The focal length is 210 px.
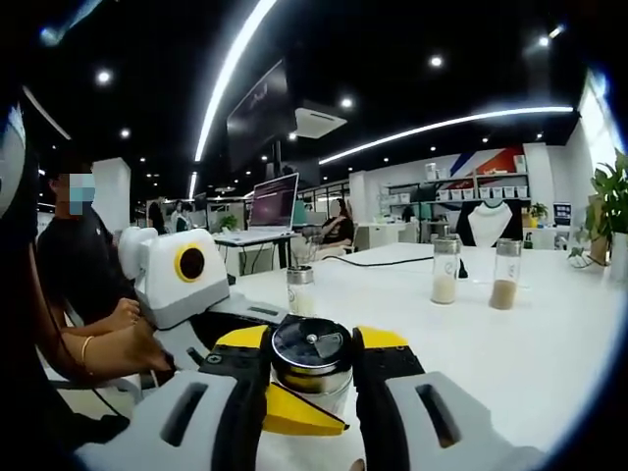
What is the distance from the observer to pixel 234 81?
6.725 feet

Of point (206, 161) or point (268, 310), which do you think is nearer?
point (268, 310)

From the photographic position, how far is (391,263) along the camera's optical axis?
0.642 metres

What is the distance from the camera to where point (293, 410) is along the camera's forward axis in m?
0.068

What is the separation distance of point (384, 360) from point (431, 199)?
402.1cm

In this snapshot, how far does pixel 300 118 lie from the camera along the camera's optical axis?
2887mm

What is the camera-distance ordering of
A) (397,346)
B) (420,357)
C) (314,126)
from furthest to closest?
(314,126) → (420,357) → (397,346)

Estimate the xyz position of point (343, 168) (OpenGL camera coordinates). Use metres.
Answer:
(0.949, 1.977, -5.811)

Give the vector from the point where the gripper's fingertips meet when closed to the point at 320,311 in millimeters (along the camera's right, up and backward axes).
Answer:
(5, -86, -240)

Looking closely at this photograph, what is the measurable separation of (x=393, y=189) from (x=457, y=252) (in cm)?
568.3

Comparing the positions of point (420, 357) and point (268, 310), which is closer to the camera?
point (268, 310)

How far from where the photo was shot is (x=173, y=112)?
7.758 feet

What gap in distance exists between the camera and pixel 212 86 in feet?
6.739

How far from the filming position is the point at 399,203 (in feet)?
17.355

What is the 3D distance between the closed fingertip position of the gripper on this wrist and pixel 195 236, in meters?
0.110

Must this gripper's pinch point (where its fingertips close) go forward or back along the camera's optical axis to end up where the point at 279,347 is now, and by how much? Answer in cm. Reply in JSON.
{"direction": "back", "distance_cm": 3.5}

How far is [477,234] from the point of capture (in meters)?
0.911

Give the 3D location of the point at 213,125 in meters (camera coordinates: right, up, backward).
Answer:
(-1.794, 2.023, -3.093)

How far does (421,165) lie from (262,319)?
6011 mm

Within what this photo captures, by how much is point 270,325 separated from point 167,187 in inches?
266.06

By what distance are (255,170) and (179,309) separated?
17.629ft

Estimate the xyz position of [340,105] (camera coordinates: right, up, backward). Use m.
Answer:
(0.466, 2.064, -2.797)

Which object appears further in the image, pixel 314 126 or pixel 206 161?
pixel 206 161

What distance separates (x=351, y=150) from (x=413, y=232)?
92.53 inches

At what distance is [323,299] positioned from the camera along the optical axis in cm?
42.5

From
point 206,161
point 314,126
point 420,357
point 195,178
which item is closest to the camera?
point 420,357

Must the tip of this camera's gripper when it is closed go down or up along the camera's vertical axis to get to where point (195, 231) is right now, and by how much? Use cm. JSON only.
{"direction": "up", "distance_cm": 5.9}
